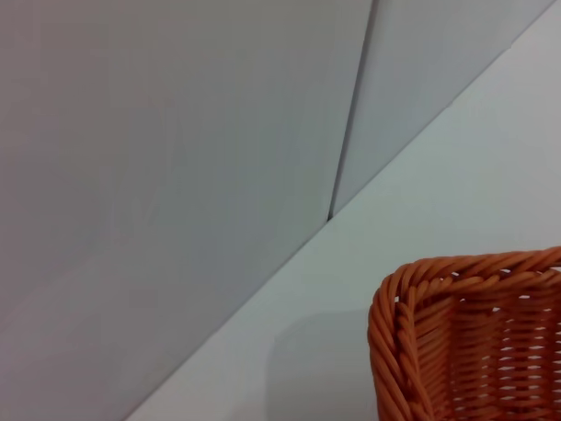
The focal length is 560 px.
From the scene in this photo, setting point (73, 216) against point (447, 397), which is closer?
point (73, 216)

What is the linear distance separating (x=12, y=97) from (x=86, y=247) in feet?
0.193

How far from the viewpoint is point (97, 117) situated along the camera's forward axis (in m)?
0.149

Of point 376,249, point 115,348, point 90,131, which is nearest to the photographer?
point 90,131

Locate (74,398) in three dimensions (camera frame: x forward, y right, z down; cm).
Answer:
(21.1, -7.7, 7.1)

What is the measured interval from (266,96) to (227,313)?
0.407 feet

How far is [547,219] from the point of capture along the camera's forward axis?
350 mm

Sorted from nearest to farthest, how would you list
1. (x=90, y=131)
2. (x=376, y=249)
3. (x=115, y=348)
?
(x=90, y=131) < (x=115, y=348) < (x=376, y=249)

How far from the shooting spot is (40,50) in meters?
0.125

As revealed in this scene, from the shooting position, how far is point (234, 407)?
26.1 centimetres

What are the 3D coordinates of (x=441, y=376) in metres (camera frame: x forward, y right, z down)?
(0.240, 0.068, 0.070)

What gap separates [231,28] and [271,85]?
0.039 meters

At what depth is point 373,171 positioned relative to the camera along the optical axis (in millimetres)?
360

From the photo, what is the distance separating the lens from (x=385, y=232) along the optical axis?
33.6 centimetres

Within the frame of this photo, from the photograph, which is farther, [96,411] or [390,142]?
[390,142]

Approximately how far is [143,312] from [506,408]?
159 mm

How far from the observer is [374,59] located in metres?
0.274

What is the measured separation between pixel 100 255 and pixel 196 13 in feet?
0.263

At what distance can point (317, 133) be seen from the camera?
0.265 metres

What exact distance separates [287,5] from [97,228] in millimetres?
98

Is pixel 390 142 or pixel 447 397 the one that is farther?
pixel 390 142

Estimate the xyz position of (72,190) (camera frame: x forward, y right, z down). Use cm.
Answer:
(15.5, -5.8, -0.5)

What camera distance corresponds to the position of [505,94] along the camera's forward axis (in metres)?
0.433
